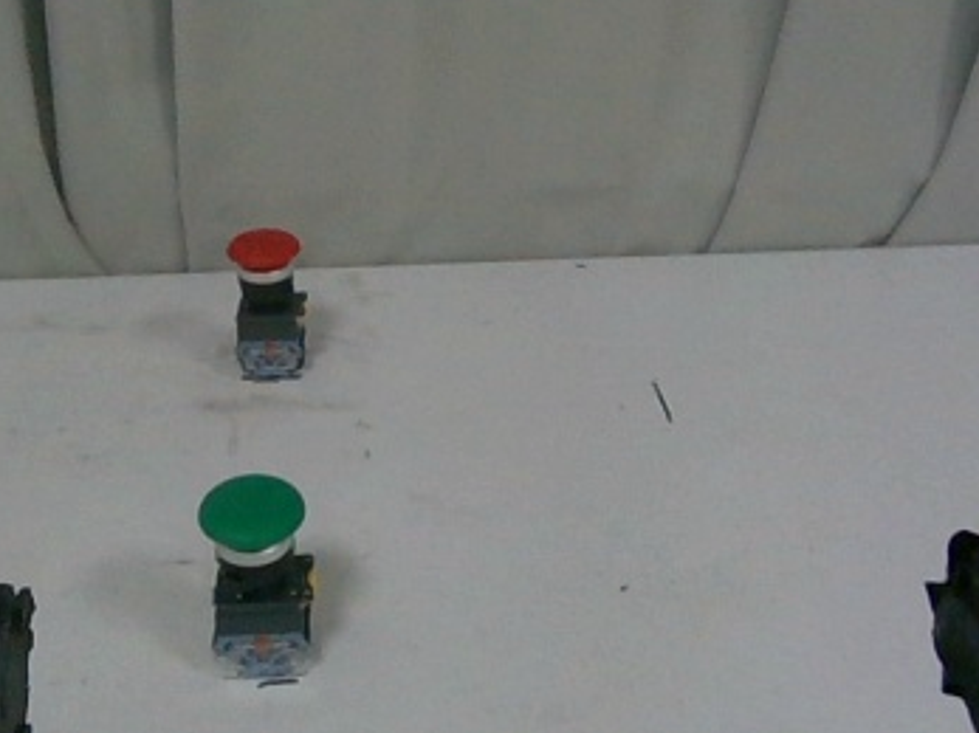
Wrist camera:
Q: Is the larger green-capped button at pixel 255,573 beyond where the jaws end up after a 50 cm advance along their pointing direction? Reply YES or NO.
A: NO.
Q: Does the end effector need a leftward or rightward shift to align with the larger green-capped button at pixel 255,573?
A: Left.
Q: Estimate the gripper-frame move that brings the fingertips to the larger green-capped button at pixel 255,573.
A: Left 4.3 cm, down 20.1 cm, forward 22.6 cm.
